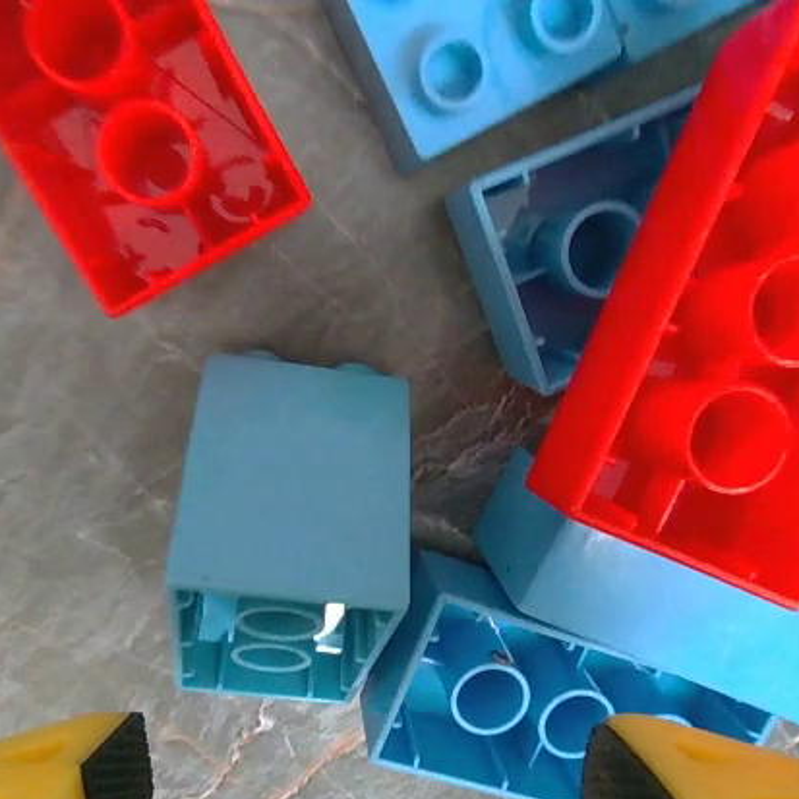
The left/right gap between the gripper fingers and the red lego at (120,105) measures 32 mm to the left.
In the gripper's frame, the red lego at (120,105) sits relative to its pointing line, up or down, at 71 mm up.
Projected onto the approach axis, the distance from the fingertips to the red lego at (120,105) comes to 38 mm.
